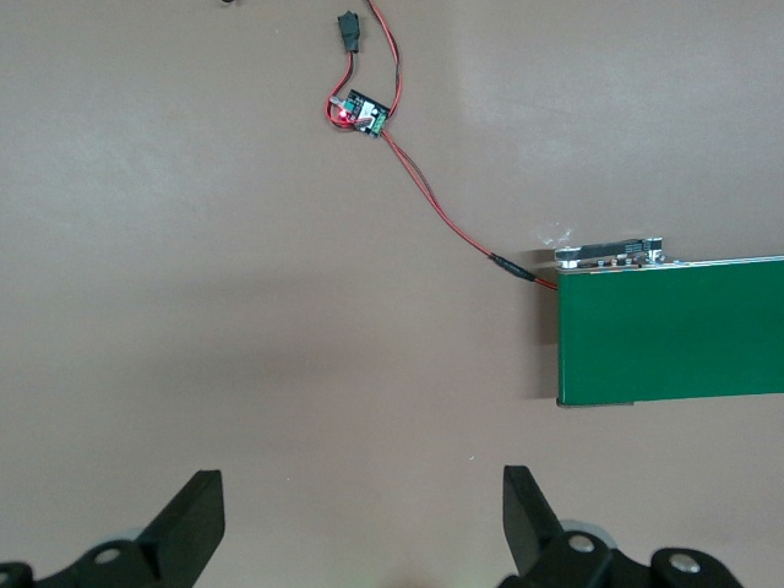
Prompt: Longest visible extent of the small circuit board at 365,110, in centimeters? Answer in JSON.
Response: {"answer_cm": 5.1}

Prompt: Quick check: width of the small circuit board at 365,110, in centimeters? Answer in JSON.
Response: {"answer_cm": 3.4}

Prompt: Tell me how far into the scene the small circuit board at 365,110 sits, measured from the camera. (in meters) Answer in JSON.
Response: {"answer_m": 0.523}

